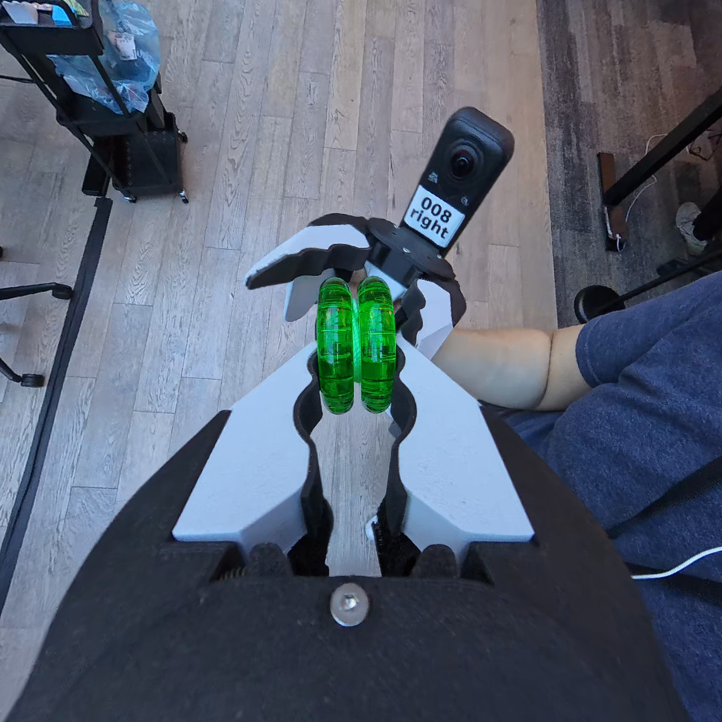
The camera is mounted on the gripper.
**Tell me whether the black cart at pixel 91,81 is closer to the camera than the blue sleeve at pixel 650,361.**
Nope.

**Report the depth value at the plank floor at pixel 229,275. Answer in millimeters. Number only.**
1506

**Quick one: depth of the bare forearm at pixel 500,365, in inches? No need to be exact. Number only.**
15

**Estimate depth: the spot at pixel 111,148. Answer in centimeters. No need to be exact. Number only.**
148

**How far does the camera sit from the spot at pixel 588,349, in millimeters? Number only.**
353

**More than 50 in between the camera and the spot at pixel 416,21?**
Yep.

